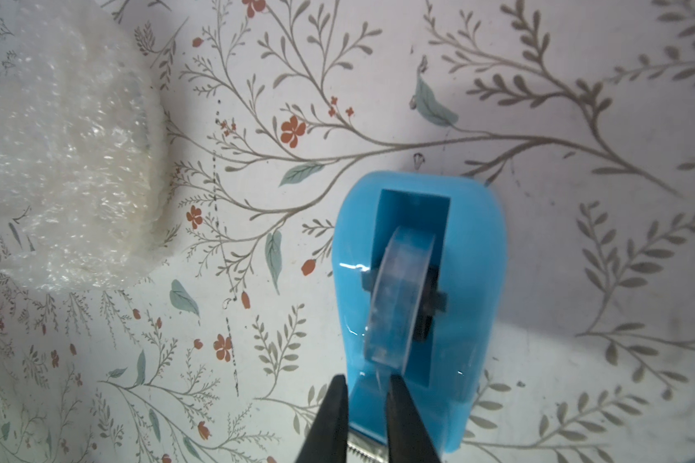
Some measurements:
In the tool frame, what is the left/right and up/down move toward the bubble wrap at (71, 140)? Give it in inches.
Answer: 6.6 to the left, 2.5 up
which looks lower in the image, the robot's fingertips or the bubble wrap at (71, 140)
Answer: the robot's fingertips
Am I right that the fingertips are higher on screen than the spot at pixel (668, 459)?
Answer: yes
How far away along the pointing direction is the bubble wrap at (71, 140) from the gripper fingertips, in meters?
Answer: 0.096
